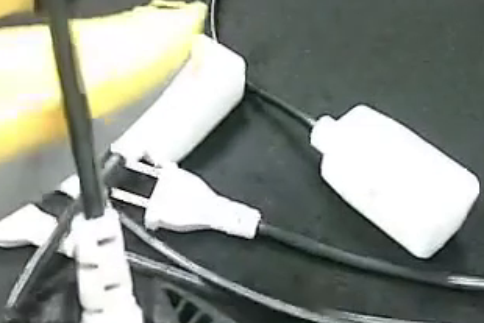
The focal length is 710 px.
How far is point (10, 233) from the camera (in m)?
0.247
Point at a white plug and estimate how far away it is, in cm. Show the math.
Location: (391, 175)
Edge pixels: (320, 117), (460, 227)
Apparent size = √((460 - 320)² + (227 - 117)²) = 178 px
True size ≈ 5.8 cm
Distance = focal length · true size / apparent size = 710 · 5.8 / 178 = 23.1 cm
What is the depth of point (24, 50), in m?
0.113
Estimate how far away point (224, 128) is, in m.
0.267
